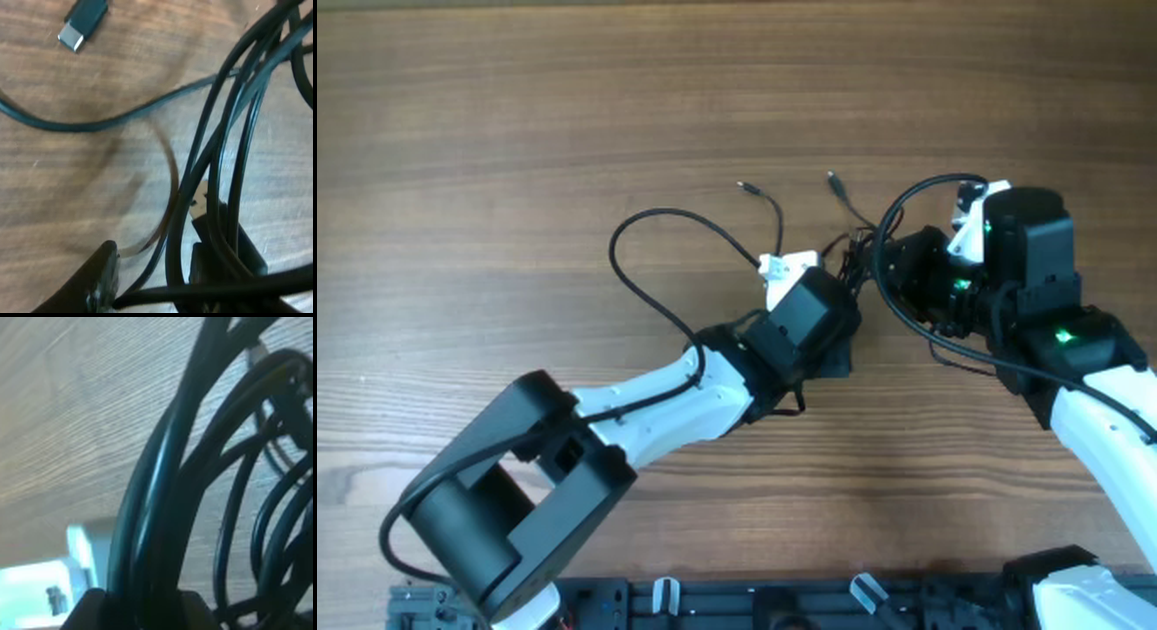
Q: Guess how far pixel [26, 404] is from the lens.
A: The camera is 0.443 m from pixel [26, 404].
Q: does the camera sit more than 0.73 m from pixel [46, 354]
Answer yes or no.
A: no
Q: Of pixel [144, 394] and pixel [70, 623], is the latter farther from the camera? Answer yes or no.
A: no
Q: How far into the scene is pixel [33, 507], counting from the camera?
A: Estimated at 0.456 m.
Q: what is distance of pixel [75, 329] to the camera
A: Somewhere near 0.379 m.
